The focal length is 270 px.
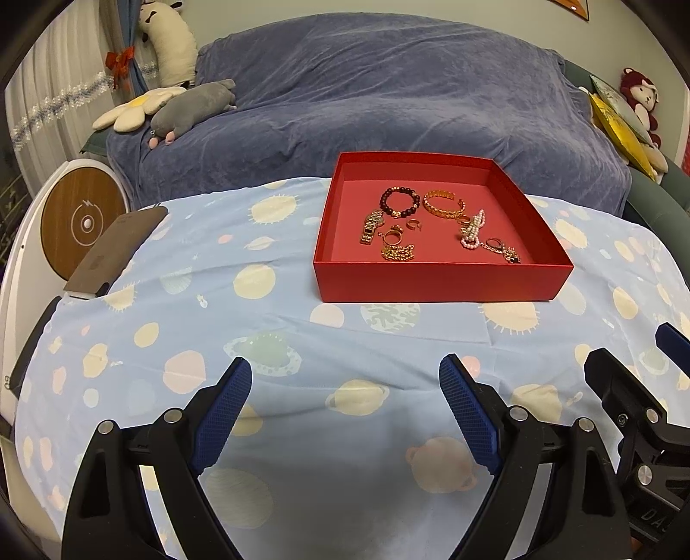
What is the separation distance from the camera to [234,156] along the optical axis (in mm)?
753

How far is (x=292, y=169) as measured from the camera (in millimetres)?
776

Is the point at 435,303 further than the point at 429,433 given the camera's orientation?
Yes

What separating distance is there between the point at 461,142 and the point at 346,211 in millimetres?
591

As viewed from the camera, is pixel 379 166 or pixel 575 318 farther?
pixel 379 166

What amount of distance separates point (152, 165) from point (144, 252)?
30.71 inches

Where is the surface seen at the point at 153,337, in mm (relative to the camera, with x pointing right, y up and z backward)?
(-199, -50, -221)

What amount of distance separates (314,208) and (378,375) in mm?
243

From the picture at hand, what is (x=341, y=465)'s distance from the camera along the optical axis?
150mm

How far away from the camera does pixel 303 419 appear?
17.2 cm

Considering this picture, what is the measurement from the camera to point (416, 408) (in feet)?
0.567

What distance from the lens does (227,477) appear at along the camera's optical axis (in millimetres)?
140

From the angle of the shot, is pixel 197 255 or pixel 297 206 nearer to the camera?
pixel 197 255

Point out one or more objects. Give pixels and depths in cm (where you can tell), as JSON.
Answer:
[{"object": "dark phone-like slab", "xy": [114, 252]}, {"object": "blue-covered sofa", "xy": [388, 99], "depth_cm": 80.4}, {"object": "dark bead bracelet", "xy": [398, 202]}, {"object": "pearl strand", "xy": [472, 230]}, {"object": "gold watch", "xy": [371, 226], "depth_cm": 29.4}, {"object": "gold chain bangle", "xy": [444, 206]}]

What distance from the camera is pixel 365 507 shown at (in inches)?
5.06

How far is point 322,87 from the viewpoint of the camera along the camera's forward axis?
0.896m

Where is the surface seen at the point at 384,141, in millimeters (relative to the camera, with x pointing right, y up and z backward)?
(112, 439, -701)

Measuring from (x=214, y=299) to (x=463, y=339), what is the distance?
23.8 cm
